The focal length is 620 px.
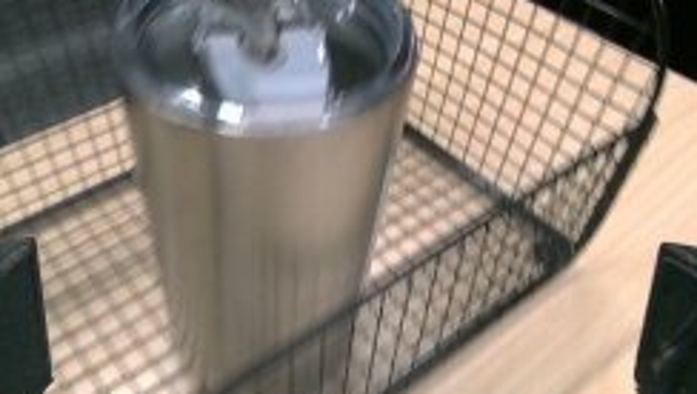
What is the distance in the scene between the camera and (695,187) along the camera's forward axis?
405 mm

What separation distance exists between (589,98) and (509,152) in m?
0.101

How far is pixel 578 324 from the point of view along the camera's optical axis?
1.066 feet

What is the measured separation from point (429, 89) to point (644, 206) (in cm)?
16.7

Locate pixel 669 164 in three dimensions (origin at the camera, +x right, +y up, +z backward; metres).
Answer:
(0.204, 0.020, -0.420)

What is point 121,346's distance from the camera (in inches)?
11.56

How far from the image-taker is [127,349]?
0.292 meters

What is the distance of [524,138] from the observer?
43.7cm

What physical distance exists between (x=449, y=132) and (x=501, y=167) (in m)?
0.047

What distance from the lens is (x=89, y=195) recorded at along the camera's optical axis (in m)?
0.366

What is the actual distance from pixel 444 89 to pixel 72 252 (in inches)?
11.26

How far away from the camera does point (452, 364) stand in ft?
0.991

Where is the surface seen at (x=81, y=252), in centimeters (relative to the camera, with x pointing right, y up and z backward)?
(-15.1, -3.1, -33.5)

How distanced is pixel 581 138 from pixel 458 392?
228 millimetres

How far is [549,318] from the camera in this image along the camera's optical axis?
32.6 centimetres

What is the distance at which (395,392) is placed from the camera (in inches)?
11.27

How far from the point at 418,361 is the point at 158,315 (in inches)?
5.21

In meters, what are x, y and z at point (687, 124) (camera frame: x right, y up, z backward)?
(0.230, 0.049, -0.451)
